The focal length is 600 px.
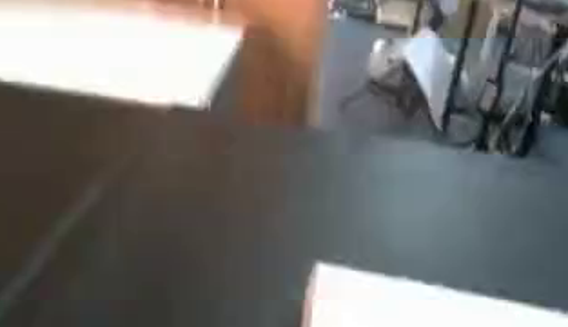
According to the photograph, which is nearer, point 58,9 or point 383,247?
point 383,247

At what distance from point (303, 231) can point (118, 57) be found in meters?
0.443

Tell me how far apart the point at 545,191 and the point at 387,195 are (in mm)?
162

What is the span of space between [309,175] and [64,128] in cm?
21.9

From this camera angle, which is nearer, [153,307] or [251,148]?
[153,307]

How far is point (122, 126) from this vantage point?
0.559 metres

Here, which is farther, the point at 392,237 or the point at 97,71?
the point at 97,71

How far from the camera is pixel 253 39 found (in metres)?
1.153

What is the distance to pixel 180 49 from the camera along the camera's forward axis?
853 millimetres

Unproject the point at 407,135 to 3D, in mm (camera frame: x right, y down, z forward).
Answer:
(662, -144, 3217)

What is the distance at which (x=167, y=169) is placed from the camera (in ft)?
1.603

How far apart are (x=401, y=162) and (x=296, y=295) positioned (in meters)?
0.248

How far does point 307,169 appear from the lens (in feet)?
1.711

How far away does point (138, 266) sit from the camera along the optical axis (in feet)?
1.188

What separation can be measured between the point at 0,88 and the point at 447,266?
46.6 cm

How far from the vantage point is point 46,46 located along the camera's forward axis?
0.775 m

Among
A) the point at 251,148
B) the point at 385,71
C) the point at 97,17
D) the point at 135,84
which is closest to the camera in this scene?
the point at 251,148

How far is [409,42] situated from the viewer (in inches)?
130.75

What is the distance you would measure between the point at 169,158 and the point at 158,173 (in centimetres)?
3.0

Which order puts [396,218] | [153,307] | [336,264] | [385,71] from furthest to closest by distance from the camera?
[385,71]
[396,218]
[336,264]
[153,307]

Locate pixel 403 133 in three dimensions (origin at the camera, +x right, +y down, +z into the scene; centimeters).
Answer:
(64.6, -15.5, 323.8)

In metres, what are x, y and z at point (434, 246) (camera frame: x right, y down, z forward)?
(0.109, 0.060, 0.428)

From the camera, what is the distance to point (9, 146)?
0.494m
